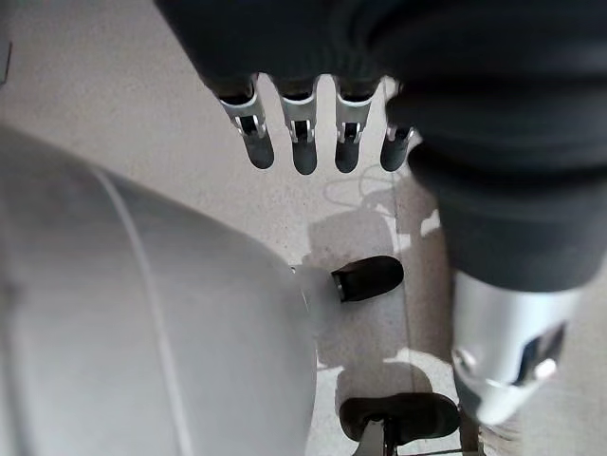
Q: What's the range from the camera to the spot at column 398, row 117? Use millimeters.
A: Somewhere near 71 mm.
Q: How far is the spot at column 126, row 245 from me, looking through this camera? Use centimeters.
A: 11.0 cm or so.
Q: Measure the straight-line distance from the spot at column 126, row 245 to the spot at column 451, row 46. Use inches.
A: 4.5 in
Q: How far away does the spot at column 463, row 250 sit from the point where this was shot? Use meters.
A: It's 0.084 m away.
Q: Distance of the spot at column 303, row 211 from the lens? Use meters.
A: Approximately 0.567 m.
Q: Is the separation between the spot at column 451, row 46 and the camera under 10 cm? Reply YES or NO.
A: YES
